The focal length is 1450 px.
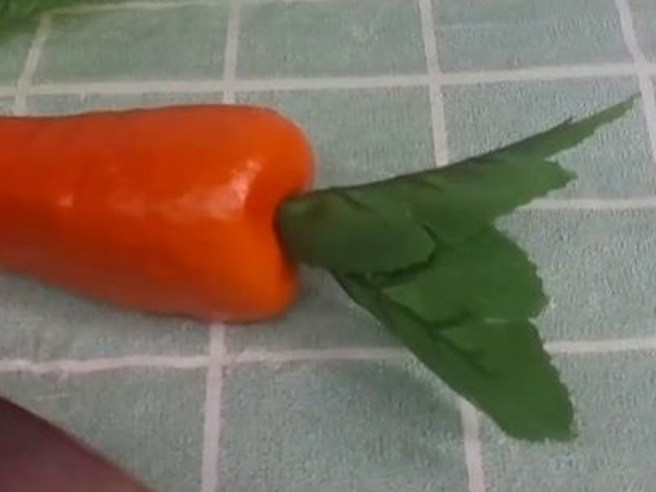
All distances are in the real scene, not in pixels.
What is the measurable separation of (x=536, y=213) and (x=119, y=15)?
4.85 inches

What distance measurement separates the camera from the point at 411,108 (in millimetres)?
335

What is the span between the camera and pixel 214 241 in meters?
0.274

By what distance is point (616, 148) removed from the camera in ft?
1.058

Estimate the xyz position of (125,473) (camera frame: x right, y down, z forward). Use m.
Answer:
(-0.033, 0.038, 0.242)

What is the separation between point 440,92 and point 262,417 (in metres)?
0.102

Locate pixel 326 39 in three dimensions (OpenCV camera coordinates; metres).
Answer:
(0.000, -0.051, 0.355)

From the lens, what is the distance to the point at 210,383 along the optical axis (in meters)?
0.279

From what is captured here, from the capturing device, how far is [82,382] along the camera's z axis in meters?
0.282

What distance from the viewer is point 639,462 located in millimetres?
263

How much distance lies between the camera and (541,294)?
0.251 meters

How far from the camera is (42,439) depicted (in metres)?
0.239

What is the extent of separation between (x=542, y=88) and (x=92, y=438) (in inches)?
5.35

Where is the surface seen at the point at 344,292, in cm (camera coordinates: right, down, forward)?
(0.3, 0.9, 29.4)

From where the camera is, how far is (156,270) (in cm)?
27.9
